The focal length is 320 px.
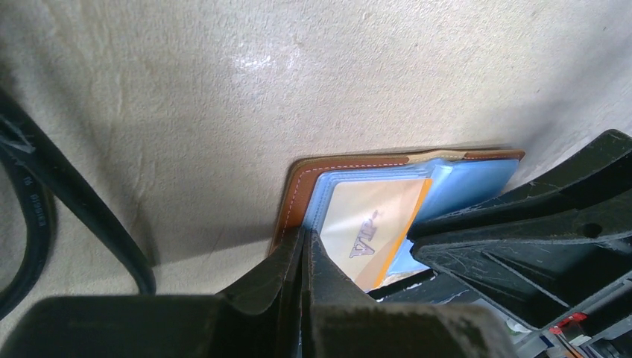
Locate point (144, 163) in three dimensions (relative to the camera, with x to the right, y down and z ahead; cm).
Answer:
(-5.2, -0.5, 9.5)

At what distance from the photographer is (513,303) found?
175 millimetres

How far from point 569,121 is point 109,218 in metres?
0.273

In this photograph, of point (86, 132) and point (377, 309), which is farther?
point (86, 132)

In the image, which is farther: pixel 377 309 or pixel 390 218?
pixel 390 218

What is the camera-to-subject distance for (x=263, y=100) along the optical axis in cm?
10.0

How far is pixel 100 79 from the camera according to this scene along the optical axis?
76 mm

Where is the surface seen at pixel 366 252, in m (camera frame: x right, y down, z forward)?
(0.025, 0.040, 0.180)

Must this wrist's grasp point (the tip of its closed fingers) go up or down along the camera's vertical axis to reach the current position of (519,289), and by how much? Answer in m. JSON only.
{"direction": "down", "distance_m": 0.035}

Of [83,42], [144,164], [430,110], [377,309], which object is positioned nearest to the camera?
[377,309]

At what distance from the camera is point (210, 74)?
0.286ft

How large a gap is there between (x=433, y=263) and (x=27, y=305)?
17.5cm

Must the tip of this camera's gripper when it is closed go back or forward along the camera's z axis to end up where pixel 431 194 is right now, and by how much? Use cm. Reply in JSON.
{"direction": "forward", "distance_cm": 2.6}

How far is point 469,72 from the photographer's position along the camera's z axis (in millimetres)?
138

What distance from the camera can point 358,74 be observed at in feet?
0.362

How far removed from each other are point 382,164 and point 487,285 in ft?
0.320

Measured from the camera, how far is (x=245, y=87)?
0.094m

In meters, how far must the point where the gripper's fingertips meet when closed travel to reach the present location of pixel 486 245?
0.094

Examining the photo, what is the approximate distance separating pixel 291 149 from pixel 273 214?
0.033 m

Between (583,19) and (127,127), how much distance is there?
20.0 centimetres

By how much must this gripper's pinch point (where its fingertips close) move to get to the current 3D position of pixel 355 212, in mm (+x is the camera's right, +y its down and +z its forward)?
(25, -10, 5)

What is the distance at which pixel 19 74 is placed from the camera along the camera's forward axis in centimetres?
6.8

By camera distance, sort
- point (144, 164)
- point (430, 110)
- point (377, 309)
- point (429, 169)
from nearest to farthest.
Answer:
point (377, 309)
point (144, 164)
point (430, 110)
point (429, 169)

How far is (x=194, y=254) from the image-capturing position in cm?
13.0

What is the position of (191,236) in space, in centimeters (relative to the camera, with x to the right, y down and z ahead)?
(-5.0, 2.1, 12.3)

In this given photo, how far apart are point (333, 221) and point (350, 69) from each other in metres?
0.070

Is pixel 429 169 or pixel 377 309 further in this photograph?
pixel 429 169
